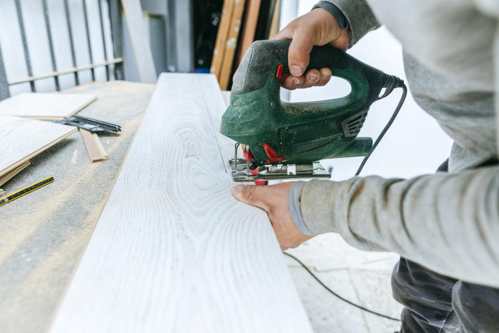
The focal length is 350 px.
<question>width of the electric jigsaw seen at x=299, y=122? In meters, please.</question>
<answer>My estimate is 0.245 meters.</answer>
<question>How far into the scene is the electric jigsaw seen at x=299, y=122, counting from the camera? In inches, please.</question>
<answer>It's 18.2 inches away.</answer>
